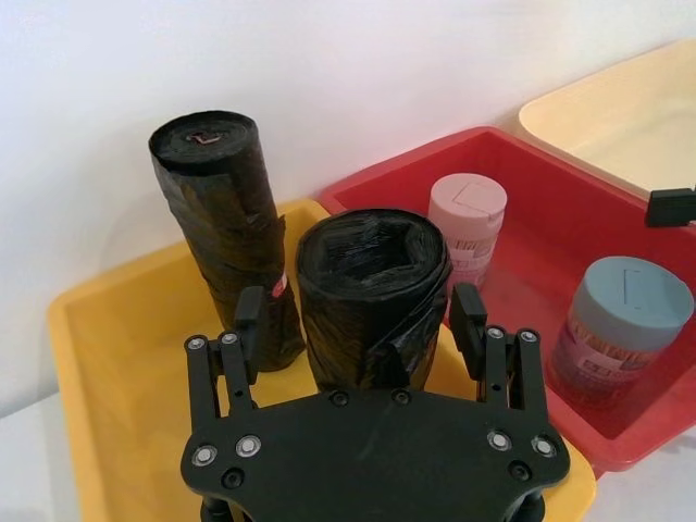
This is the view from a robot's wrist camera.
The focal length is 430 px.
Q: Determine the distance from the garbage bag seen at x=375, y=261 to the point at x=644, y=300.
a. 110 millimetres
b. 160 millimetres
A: b
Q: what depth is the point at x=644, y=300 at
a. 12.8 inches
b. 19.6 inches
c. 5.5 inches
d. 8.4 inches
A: d
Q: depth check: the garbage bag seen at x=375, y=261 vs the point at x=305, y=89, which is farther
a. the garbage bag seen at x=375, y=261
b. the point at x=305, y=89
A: b
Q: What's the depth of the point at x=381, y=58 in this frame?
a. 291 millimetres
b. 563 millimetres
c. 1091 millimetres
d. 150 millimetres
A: a
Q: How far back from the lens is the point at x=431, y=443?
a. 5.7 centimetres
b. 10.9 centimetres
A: b
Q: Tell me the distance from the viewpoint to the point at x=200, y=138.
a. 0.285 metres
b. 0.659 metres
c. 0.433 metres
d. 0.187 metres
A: d
